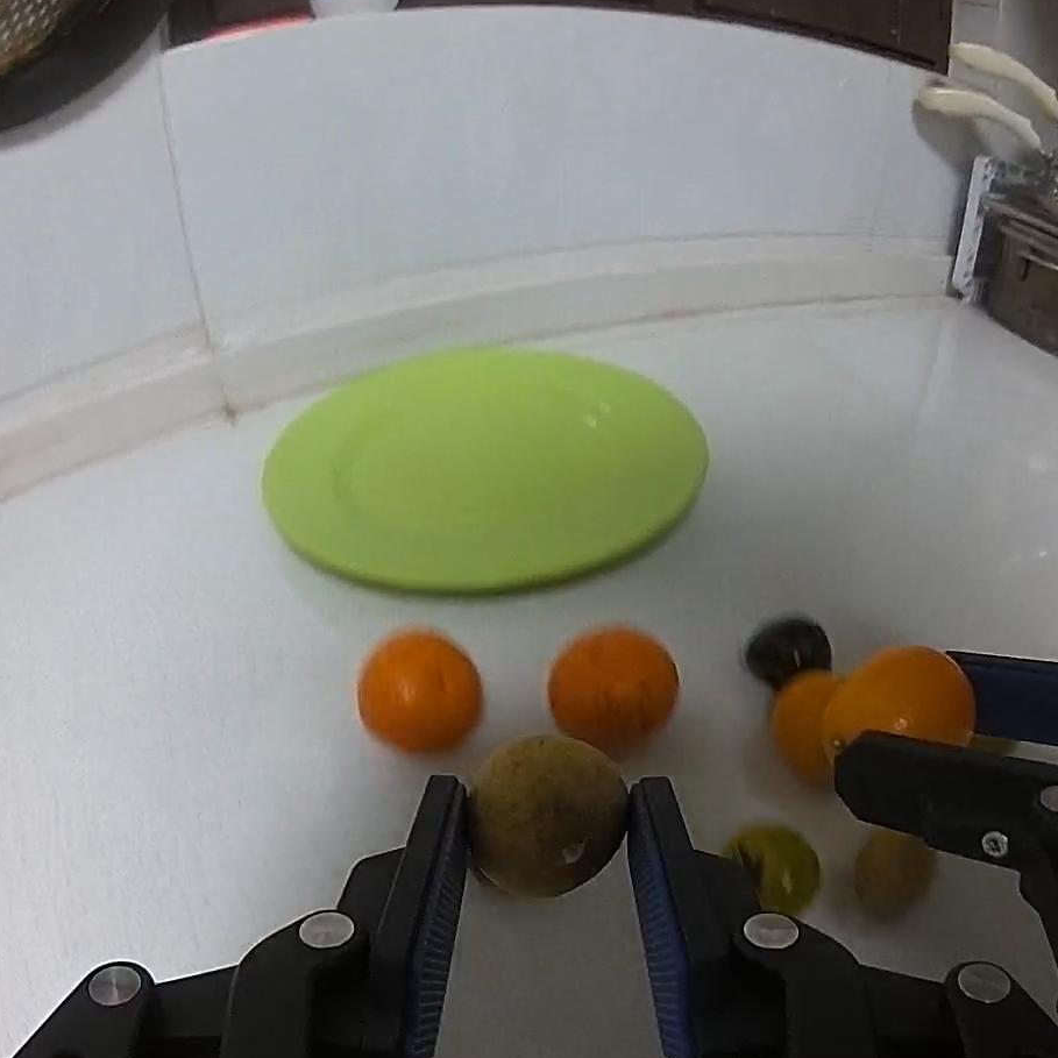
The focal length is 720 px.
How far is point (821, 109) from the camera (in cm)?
44.9
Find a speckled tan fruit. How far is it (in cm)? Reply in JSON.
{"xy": [545, 794], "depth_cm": 11.2}
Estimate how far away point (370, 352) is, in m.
0.432
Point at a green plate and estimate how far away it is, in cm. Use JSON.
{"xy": [468, 468], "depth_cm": 34.5}
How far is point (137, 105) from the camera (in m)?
0.272
